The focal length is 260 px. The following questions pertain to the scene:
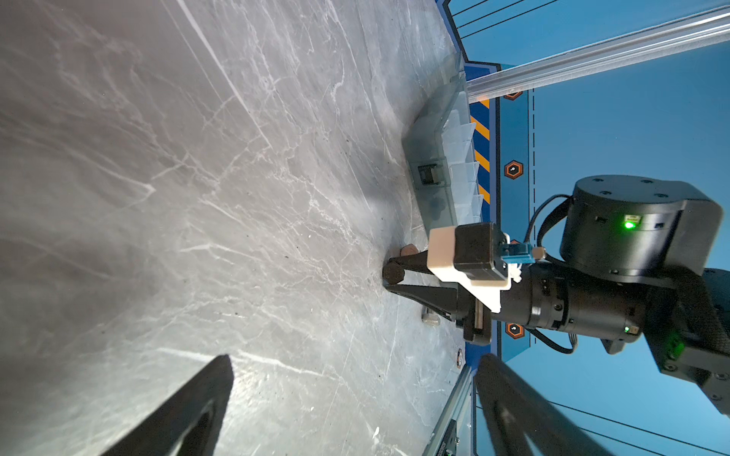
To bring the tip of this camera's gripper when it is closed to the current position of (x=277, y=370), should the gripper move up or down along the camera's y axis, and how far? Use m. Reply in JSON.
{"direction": "down", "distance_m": 0.039}

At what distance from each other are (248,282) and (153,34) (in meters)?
0.12

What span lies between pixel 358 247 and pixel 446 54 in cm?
45.8

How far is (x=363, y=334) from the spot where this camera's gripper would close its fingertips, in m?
0.17

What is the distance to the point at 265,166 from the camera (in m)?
0.16

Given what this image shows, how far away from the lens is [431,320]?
0.39 meters

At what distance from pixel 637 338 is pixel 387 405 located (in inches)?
9.39

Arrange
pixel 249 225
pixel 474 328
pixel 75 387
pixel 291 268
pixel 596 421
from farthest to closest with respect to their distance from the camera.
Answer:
pixel 596 421 → pixel 474 328 → pixel 291 268 → pixel 249 225 → pixel 75 387

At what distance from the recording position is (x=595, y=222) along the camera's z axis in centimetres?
18.5

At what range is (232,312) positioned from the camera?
142 mm

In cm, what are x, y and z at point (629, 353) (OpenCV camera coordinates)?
(60.3, 26.7, 56.2)

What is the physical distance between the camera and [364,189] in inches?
10.07

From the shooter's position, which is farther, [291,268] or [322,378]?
[322,378]

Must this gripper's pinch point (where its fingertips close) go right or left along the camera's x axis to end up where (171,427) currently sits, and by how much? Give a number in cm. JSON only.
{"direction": "left", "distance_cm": 4.5}

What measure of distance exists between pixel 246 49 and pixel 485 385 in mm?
195

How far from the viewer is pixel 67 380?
9.1 cm

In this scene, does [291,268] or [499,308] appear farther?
[499,308]

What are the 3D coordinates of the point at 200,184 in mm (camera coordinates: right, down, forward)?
(-77, -18, 128)

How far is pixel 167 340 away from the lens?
11.7cm

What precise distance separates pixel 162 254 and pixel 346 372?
17.9 cm

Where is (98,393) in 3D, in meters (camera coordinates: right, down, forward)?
(-0.098, 0.061, 0.098)

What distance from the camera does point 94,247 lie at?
0.318 ft

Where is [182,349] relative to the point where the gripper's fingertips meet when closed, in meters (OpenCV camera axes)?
(-0.081, 0.005, 0.028)

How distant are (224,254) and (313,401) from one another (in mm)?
131

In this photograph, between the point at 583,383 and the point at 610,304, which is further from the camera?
the point at 583,383

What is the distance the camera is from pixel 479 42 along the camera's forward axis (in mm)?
562

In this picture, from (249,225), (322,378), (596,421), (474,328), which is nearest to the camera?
(249,225)
